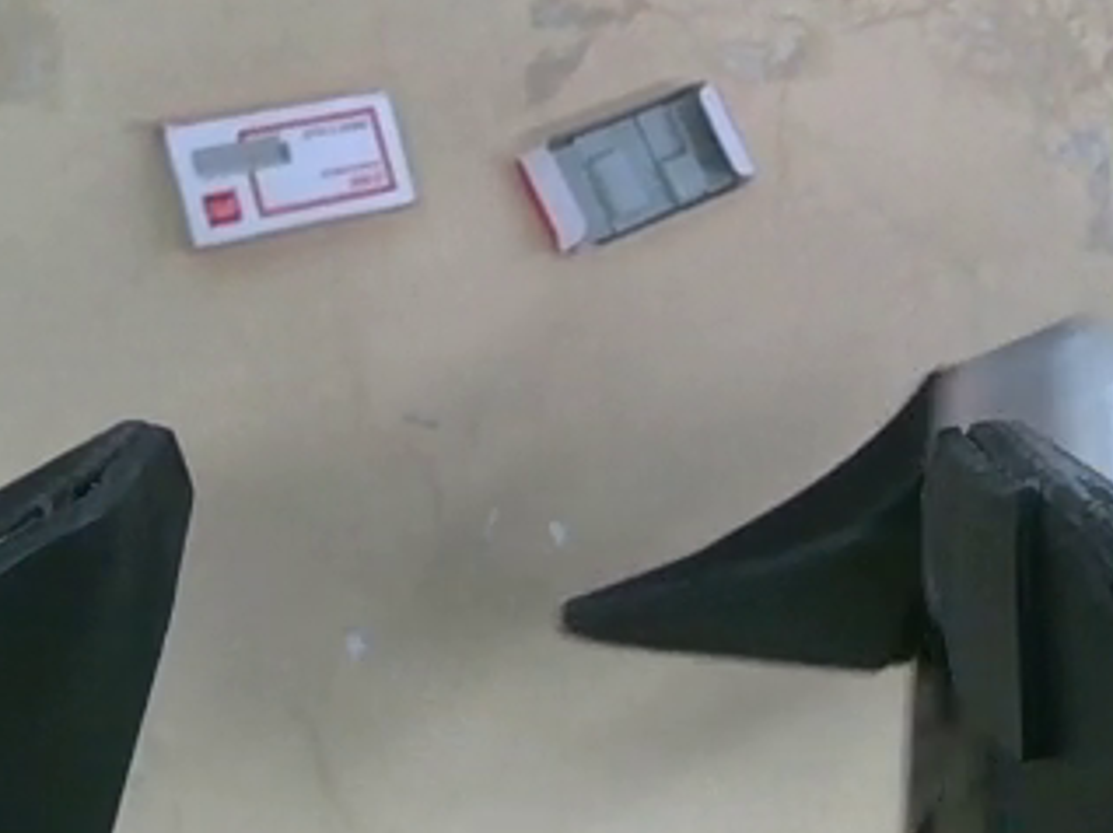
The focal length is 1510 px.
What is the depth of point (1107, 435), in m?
0.205
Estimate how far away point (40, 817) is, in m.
0.111
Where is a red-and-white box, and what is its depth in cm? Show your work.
Position in the image: (299, 166)
Endpoints: (181, 186), (401, 143)
Size in the image = √((401 - 181)² + (186 - 143)²) = 224 px
True size ≈ 6.6 cm
Distance = focal length · true size / size in the image = 1510 · 6.6 / 224 = 44.5 cm
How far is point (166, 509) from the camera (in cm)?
14.1
